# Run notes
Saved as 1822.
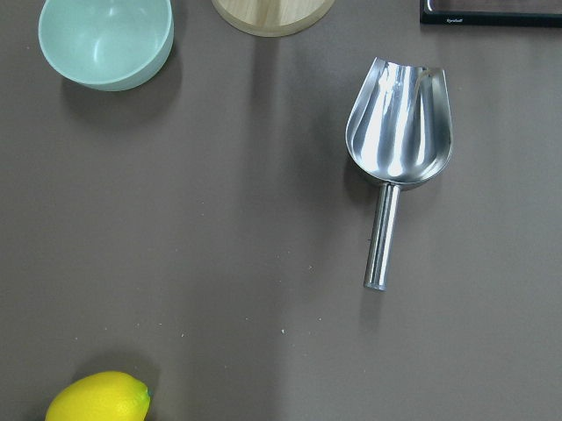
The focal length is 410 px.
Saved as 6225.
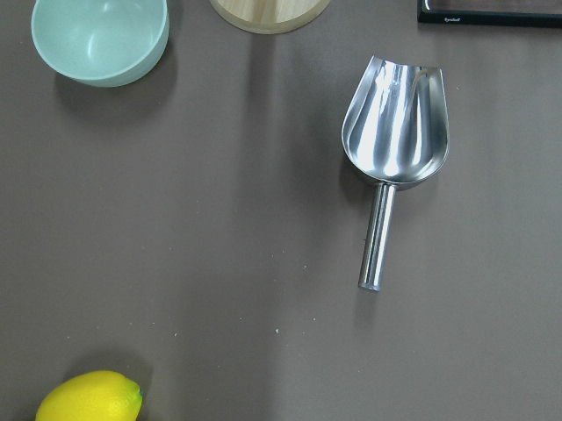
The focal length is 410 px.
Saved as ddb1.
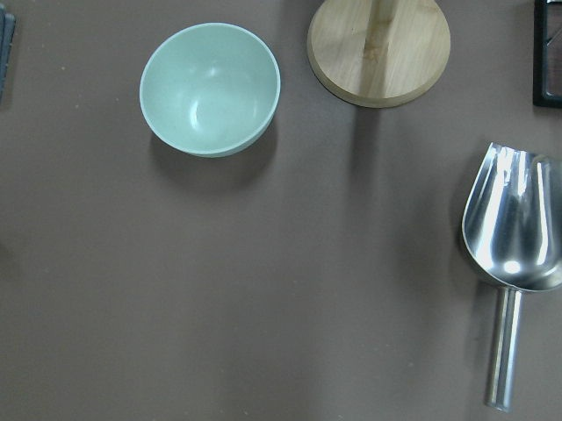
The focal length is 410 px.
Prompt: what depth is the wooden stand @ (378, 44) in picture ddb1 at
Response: approximately 423 mm

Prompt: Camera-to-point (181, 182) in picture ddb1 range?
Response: approximately 421 mm

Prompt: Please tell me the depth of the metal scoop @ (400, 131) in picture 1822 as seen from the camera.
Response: approximately 392 mm

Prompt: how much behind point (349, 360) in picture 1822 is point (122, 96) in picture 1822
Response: approximately 65 mm

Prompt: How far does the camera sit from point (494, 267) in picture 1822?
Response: approximately 383 mm

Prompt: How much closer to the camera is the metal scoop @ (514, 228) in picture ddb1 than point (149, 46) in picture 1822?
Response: 80 mm

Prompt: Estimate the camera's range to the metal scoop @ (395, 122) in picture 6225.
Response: approximately 392 mm

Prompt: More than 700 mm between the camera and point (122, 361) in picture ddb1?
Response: no

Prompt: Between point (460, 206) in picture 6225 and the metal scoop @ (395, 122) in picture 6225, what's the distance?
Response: approximately 103 mm

